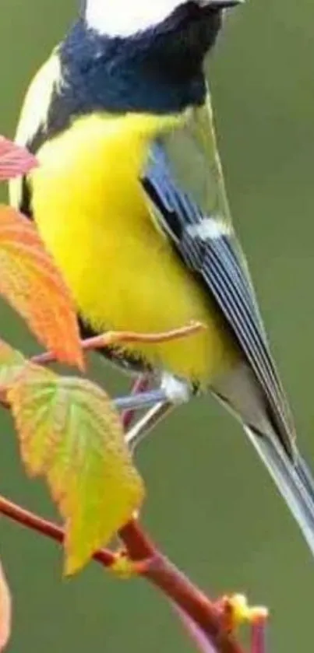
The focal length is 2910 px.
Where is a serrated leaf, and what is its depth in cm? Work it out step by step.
Position in the image: (76, 458)
Edge pixels: (40, 367), (107, 540)
Size in the image = sqrt((107 - 40)^2 + (540 - 367)^2) = 186 px
Real size ≈ 3.7 cm
Distance = focal length * real size / size in the image = 2910 * 3.7 / 186 = 57.9 cm
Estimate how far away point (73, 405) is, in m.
0.580
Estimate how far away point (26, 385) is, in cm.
57.7
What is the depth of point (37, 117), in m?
0.859
